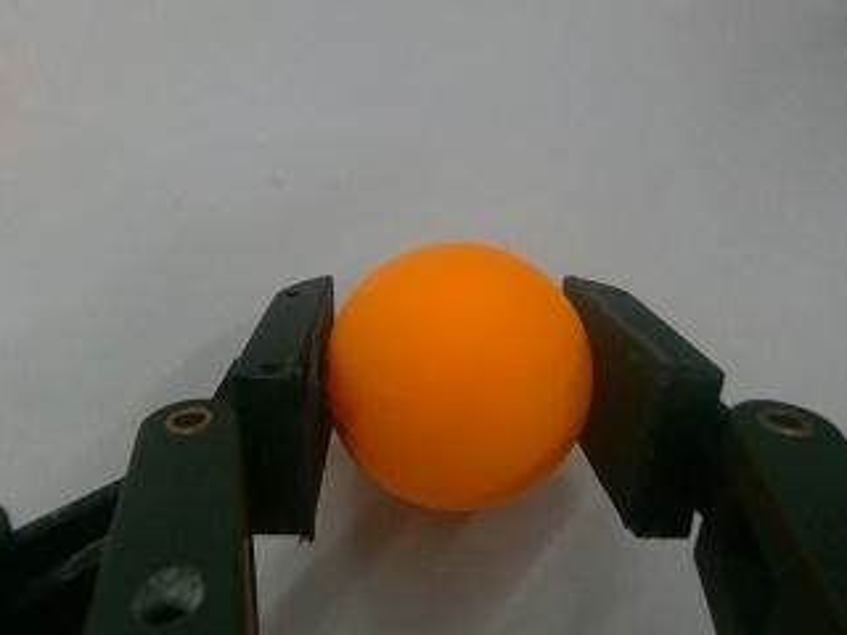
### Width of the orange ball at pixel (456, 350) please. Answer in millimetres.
Approximately 36 mm.

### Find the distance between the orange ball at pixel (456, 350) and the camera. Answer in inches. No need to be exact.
Approximately 3 in.

